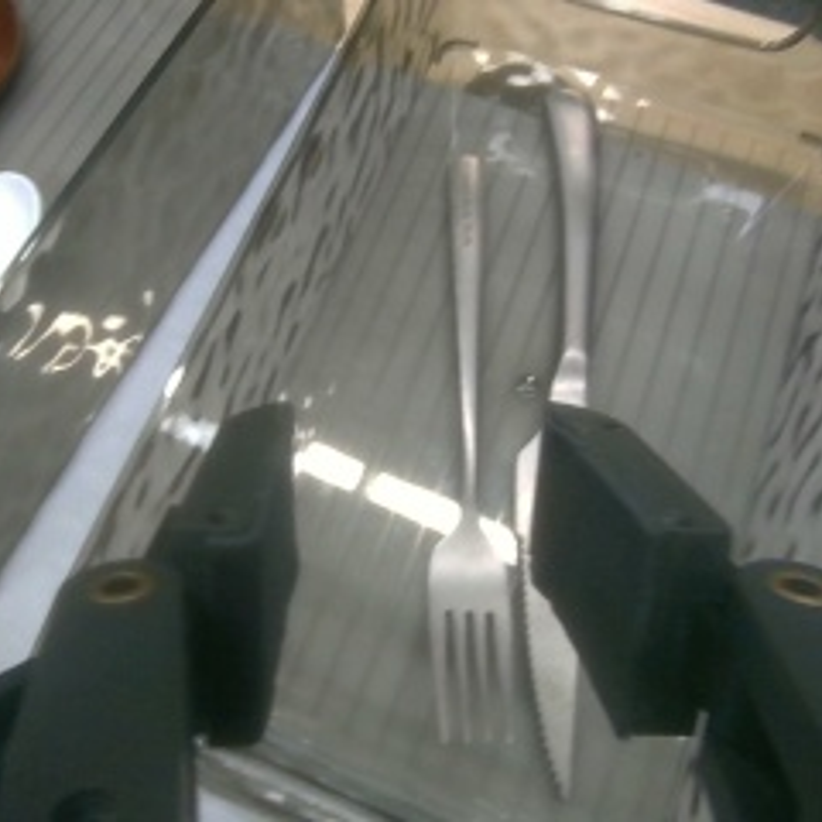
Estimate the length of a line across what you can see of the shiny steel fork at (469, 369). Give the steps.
Real size ~ 19.4 cm
Opposite edges: (469, 155), (469, 741)
Apparent size = 741 - 155 = 586 px
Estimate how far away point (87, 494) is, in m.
0.240
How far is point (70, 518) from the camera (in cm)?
23.8
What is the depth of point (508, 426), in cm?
23.7
